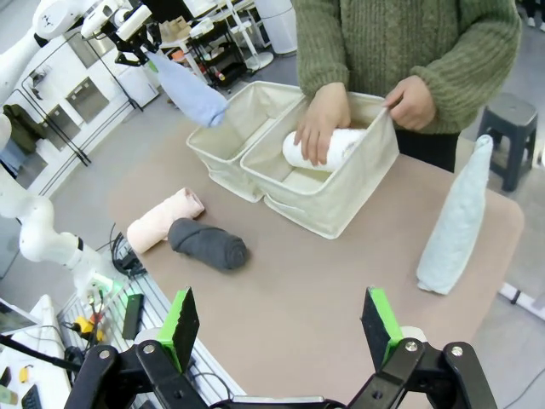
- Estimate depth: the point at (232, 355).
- Around 543 mm
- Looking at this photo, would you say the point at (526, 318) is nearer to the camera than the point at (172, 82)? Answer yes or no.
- No
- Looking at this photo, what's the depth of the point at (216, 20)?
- Around 2733 mm
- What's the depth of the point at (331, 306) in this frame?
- Around 530 mm
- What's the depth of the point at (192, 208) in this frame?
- Around 755 mm
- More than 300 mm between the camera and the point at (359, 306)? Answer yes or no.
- Yes
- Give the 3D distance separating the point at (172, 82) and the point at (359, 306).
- Around 588 mm
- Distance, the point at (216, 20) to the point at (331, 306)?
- Around 3157 mm
